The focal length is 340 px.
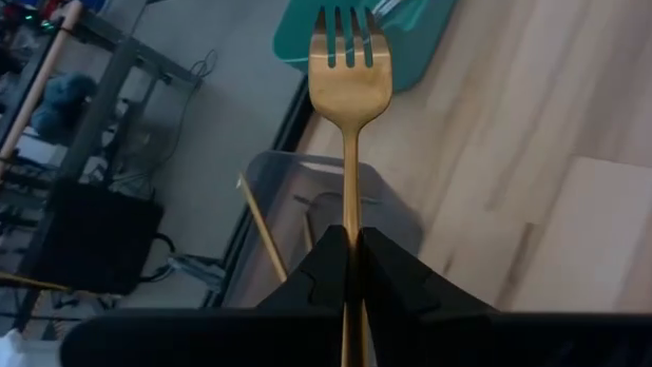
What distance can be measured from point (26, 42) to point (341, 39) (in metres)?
2.995

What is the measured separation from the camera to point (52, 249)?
1730 millimetres

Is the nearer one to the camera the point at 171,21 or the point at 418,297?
the point at 418,297

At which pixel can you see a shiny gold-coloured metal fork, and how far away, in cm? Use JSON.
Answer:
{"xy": [347, 90], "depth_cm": 10.8}

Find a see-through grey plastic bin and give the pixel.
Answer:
(272, 179)

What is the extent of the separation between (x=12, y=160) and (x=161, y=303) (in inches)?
47.06

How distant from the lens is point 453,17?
1.013 feet

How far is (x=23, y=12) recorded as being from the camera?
6.920ft

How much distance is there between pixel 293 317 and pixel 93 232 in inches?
88.70

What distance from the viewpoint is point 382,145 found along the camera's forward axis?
31.0 centimetres

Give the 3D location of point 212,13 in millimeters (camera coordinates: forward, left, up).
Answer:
(2745, 910, 1368)

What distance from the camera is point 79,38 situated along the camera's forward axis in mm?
2030

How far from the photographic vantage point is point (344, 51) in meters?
0.112

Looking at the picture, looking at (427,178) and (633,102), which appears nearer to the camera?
(633,102)

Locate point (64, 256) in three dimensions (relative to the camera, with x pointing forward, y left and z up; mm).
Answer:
(1759, 1359, -382)

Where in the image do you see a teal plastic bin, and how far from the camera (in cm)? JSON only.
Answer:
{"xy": [420, 25], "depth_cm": 26.5}

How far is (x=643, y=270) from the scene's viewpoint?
180 millimetres

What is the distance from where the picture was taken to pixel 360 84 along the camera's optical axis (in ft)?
0.358

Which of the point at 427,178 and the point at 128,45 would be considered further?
the point at 128,45

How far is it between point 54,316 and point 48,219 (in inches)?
45.92
